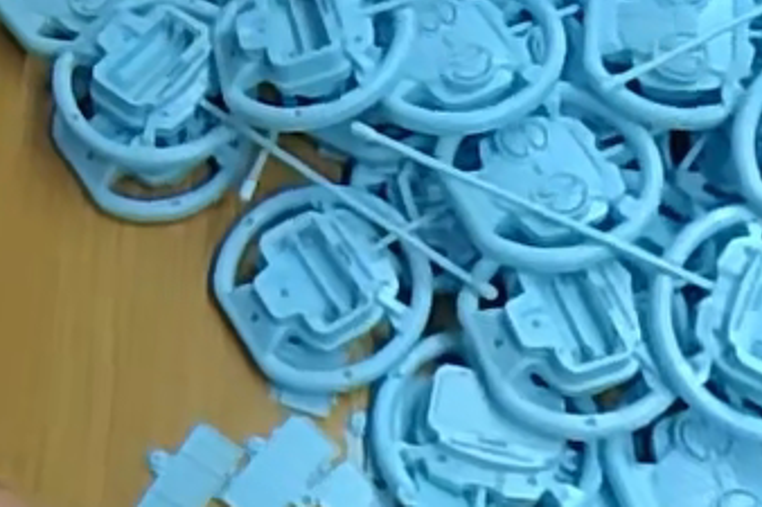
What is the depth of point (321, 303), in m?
0.59
